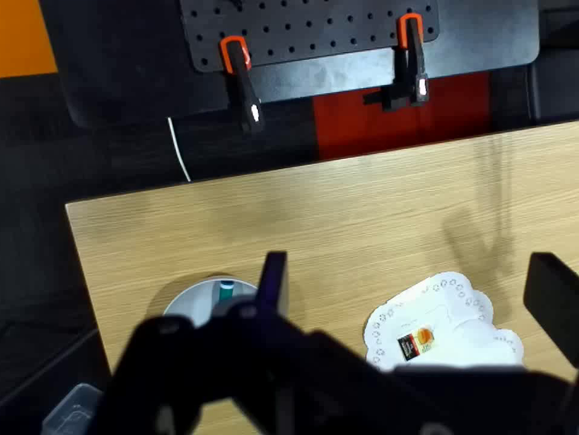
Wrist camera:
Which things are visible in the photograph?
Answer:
Wooden table, round white container, scalloped white dish, small packet, two clamps, perforated plate, white cable, clear plastic container
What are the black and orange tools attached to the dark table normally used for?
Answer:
Clamping things in place
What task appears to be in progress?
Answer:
Possibly moving small items between dishes
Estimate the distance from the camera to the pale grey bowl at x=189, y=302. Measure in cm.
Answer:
64.9 centimeters
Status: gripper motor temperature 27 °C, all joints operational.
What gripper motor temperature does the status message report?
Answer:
27 °C
